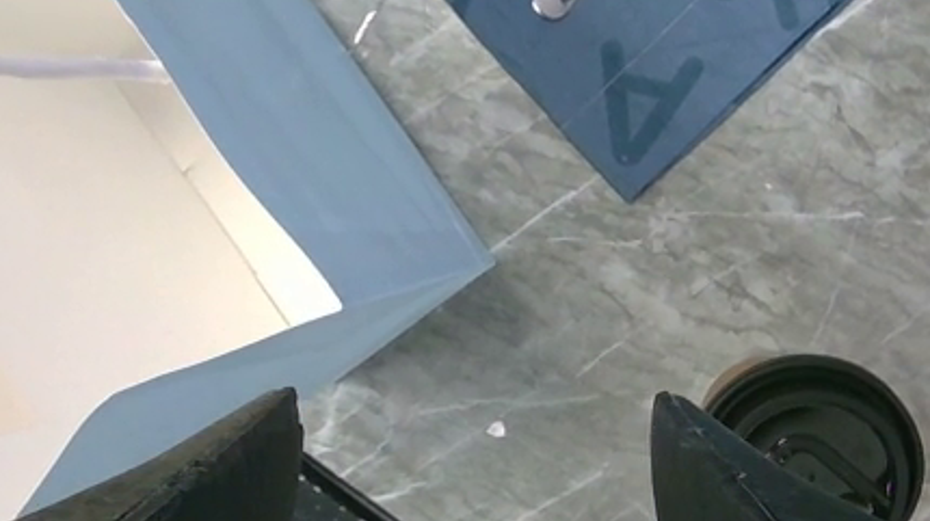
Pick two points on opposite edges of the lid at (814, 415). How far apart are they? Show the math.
Physical size ≈ 7.9 cm
Edge pixels: (732, 374), (924, 470)
Apparent size = √((924 − 732)² + (470 − 374)²) = 215 px
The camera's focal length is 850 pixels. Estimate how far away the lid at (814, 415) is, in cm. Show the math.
Distance from the camera = focal length × physical size ÷ apparent size = 850 × 7.9 ÷ 215 = 31.2 cm
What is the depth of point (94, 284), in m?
0.30
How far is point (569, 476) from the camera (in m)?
0.44
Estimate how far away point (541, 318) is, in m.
0.43
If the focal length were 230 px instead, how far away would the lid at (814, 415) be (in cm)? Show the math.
Distance from the camera = focal length × physical size ÷ apparent size = 230 × 7.9 ÷ 215 = 8.5 cm
